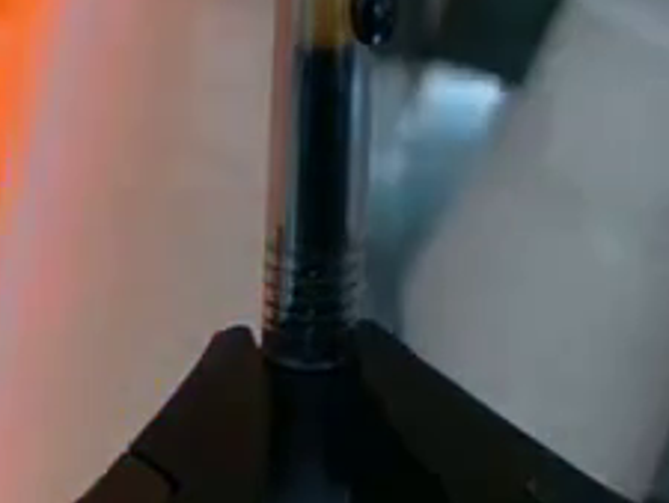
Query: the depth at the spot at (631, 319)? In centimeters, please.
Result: About 14.8 cm.
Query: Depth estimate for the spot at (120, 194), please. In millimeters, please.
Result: About 156 mm.
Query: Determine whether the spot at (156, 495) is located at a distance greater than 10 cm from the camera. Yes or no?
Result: No.
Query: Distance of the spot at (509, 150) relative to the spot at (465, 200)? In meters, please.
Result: About 0.010 m.
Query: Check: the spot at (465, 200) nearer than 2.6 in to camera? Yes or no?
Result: No.
